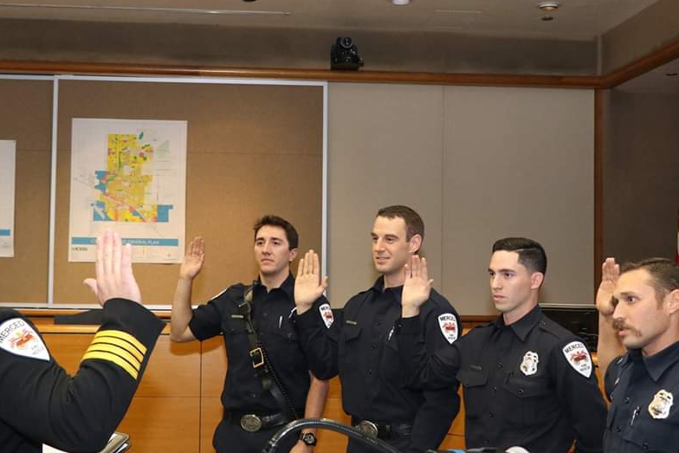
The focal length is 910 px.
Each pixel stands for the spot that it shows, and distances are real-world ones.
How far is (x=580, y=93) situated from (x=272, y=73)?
2504 millimetres

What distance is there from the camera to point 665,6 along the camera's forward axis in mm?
6378

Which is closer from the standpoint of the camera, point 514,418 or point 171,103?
point 514,418

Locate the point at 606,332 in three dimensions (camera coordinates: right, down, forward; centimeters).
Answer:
(97, 38, 336)

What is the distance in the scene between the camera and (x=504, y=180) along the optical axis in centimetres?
730

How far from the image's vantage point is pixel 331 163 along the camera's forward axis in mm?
7099

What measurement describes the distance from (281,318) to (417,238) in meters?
0.70

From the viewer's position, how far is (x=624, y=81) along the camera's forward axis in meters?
7.18

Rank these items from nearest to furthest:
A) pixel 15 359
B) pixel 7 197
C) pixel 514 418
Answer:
pixel 15 359 < pixel 514 418 < pixel 7 197

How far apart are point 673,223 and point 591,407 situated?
513 cm

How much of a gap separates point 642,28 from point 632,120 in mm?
978

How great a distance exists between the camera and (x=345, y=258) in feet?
23.2

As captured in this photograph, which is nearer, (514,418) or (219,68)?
(514,418)

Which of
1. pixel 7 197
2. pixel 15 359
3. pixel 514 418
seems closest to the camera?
pixel 15 359

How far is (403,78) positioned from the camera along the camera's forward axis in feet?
23.5

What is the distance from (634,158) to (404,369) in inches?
184

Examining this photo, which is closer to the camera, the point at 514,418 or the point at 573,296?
the point at 514,418

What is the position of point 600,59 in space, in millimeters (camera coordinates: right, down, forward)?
(2128, -1364, 7505)

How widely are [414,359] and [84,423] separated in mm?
2074

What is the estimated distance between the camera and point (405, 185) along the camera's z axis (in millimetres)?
7166

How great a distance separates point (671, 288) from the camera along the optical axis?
8.83ft

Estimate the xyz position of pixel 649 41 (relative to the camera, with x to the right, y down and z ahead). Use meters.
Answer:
(2.23, -1.34, 6.66)

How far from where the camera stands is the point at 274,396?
3.84 meters
